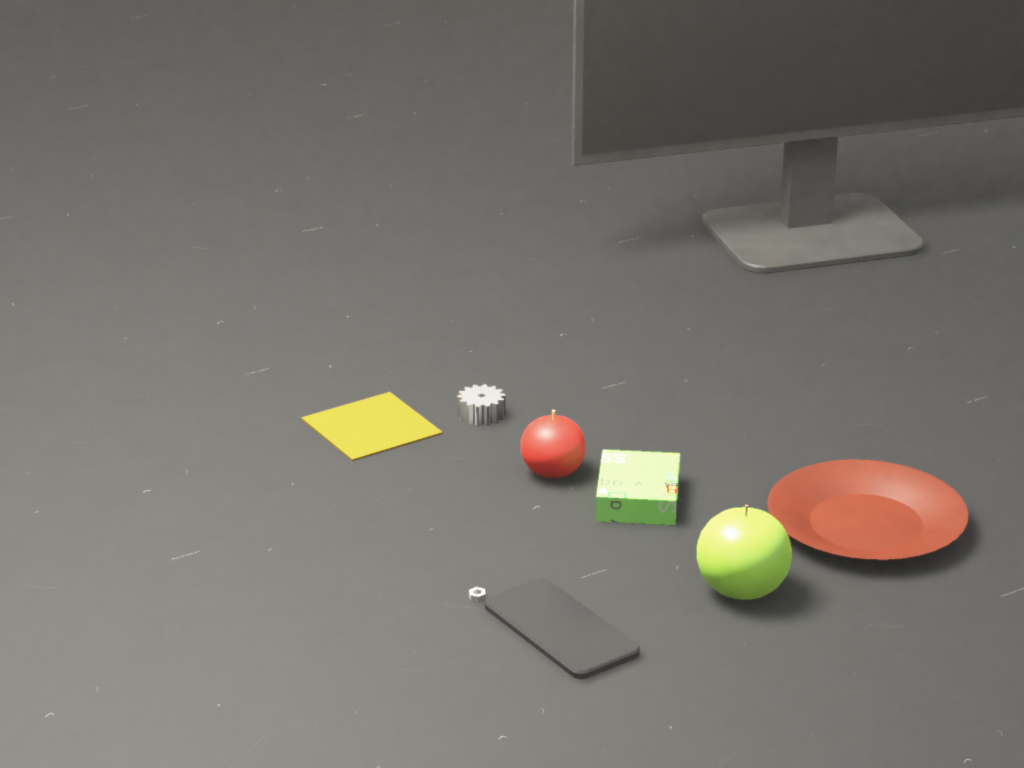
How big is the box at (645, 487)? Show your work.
Real size ≈ 7.2 cm
Opposite edges: (598, 485), (677, 489)
Size in the image = √((677 - 598)² + (489 - 485)²) = 79 px
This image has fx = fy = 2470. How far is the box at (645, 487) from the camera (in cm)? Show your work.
Distance from the camera = focal length · real size / size in the image = 2470 · 7.2 / 79 = 225.1 cm
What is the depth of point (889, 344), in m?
2.578
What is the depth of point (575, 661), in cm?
203.2
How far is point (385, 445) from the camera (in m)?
2.375
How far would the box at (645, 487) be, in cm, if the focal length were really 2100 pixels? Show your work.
Distance from the camera = focal length · real size / size in the image = 2100 · 7.2 / 79 = 191.4 cm
